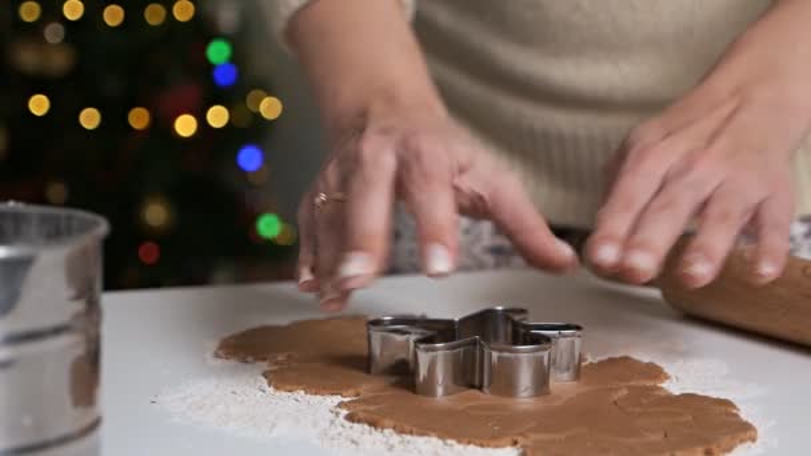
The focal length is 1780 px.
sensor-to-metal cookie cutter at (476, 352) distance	76 cm
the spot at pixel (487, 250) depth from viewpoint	107 cm
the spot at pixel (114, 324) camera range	88 cm
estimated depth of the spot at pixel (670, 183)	82 cm
